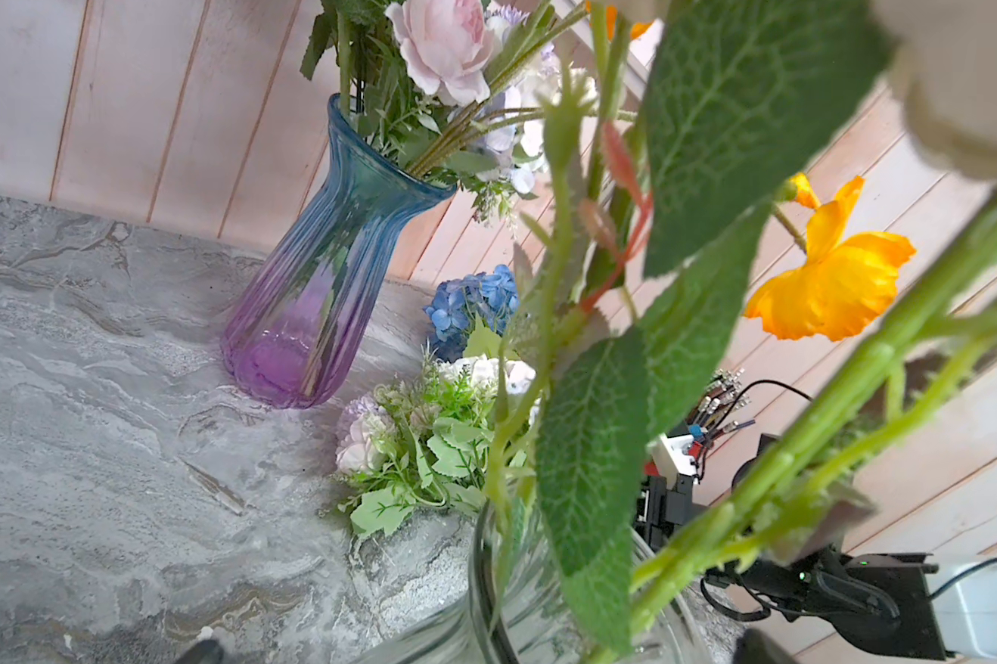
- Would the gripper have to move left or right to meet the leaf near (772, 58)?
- Right.
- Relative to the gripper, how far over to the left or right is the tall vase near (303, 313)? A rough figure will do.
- Left: 13 cm.
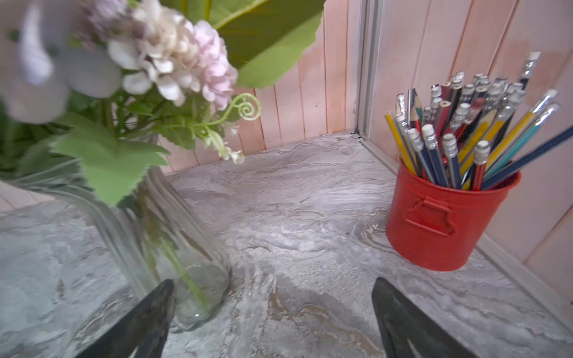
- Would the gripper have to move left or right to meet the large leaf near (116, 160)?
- Left.
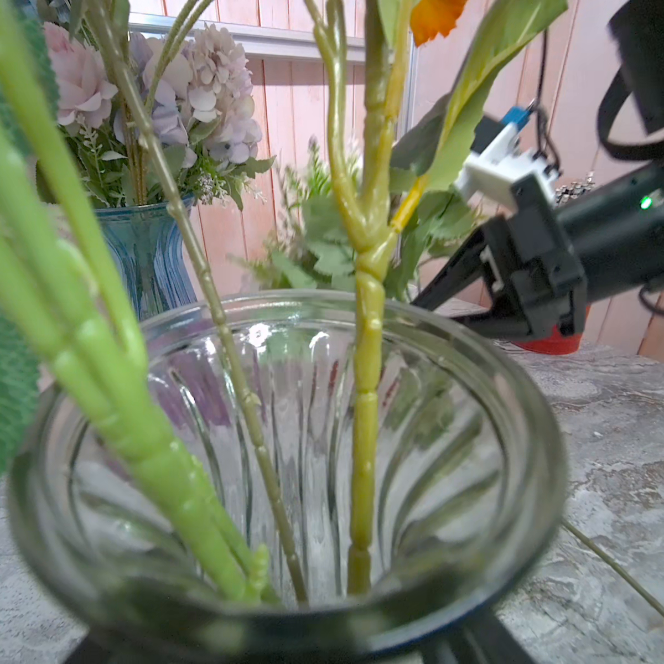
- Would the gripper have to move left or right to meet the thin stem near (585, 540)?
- Right.
